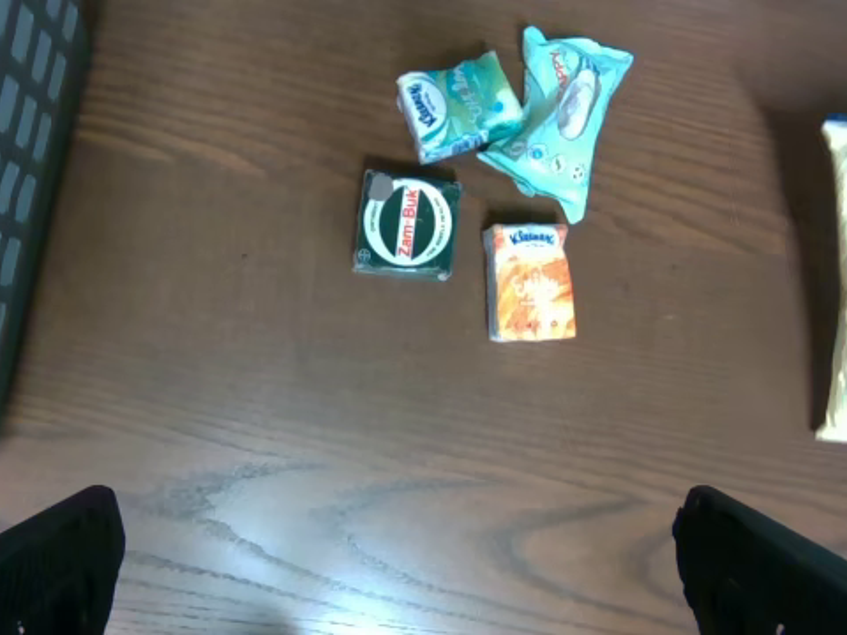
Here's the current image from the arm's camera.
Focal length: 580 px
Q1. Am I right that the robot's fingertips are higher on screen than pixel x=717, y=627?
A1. Yes.

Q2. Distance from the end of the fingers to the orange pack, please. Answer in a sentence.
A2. The orange pack is 281 millimetres away.

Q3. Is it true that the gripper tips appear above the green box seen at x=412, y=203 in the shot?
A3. No.

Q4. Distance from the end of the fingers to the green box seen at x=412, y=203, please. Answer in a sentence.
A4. The green box is 287 millimetres away.

